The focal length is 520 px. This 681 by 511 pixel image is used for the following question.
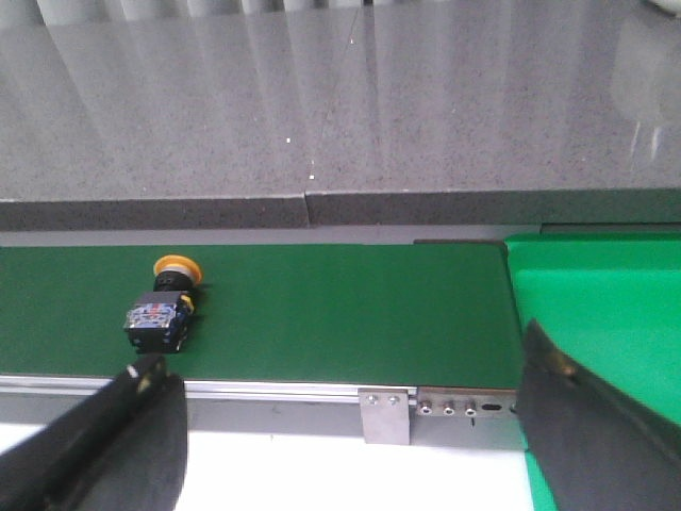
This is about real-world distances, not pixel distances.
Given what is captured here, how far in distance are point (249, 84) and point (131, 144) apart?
0.191 meters

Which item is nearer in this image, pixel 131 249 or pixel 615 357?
pixel 615 357

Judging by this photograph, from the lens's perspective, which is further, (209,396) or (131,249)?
(131,249)

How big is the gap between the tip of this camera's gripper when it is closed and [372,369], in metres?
0.255

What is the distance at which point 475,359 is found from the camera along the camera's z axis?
364mm

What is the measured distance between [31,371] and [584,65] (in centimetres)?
68.3

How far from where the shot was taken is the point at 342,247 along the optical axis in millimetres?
466

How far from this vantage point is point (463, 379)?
35.2cm

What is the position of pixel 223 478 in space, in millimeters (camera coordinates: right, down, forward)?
(-83, 173, 389)

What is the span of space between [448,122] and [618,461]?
0.535 metres

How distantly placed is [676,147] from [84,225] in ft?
1.930

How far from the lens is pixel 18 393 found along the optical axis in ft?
1.316

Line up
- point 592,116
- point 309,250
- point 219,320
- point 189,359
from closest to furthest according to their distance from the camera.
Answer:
point 189,359 → point 219,320 → point 309,250 → point 592,116

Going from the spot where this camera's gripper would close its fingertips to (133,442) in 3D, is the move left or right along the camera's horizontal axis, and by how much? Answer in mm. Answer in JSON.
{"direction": "left", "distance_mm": 39}

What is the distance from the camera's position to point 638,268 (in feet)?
1.648

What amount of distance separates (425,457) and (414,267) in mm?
146

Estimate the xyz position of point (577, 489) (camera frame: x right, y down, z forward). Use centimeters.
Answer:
(4.1, 4.2, 9.1)

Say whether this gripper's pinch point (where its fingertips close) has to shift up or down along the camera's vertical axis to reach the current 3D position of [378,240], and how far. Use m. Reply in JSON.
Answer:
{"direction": "up", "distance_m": 0.035}

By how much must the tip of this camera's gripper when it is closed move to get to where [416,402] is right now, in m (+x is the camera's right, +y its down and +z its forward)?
(0.051, 0.076, 0.237)

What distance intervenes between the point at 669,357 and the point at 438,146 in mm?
278

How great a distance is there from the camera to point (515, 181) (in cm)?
48.0

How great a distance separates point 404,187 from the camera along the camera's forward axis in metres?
0.489

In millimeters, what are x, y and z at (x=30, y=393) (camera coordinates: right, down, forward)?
(-232, 113, 400)

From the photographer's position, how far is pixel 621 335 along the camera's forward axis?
0.450 meters

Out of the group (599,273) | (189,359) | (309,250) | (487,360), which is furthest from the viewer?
(599,273)

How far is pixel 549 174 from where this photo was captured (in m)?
0.484

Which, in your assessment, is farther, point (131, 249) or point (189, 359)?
point (131, 249)
